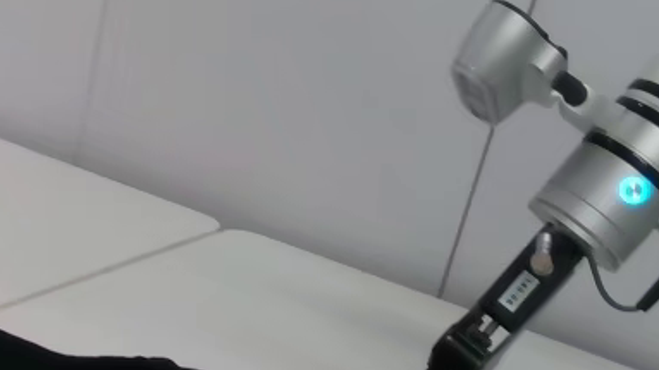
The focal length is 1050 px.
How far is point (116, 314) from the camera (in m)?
0.65
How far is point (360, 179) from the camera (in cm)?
86.9
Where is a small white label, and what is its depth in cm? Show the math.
Position in the image: (523, 284)
Edges: (504, 307), (533, 275)
Size in pixels = √((533 − 504)² + (307 − 275)²) = 43 px
Physical size ≈ 2.0 cm
Distance = focal length × physical size ÷ size in pixels = 1050 × 2.0 ÷ 43 = 48.8 cm
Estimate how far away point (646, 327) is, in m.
0.82
